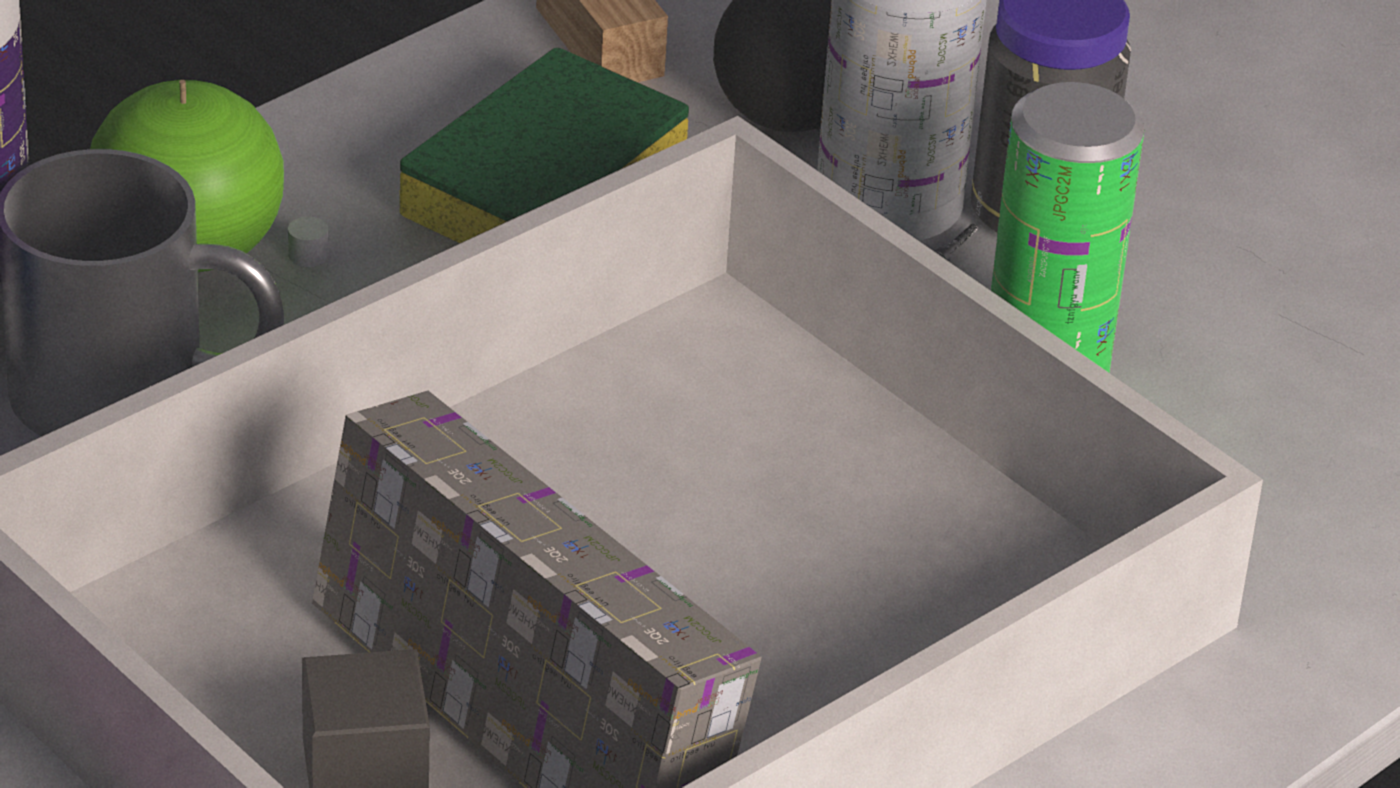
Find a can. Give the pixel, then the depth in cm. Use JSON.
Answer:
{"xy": [1069, 212], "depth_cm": 166.3}

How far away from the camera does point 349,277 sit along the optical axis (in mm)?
1778

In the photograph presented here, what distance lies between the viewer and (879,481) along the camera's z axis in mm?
1686

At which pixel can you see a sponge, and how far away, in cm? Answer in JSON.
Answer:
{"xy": [535, 145], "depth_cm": 180.9}

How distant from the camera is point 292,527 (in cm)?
164.5

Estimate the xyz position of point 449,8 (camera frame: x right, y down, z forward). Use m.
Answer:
(-0.204, -0.314, 3.414)

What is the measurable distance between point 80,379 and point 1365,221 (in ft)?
1.889

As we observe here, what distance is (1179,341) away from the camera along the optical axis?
1773 mm

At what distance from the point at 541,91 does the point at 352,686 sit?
0.409 metres

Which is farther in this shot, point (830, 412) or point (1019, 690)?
point (830, 412)

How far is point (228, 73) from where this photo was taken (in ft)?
10.910

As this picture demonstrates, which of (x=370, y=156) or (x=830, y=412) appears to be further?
(x=370, y=156)

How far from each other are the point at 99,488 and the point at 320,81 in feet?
1.162

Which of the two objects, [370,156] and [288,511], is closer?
[288,511]

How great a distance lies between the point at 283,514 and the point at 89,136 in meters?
1.646

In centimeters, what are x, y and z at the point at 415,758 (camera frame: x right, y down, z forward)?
(-10.2, 13.1, 150.9)

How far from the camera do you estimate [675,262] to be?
69.36 inches

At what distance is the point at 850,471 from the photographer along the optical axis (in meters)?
1.690

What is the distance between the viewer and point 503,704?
1.525 m
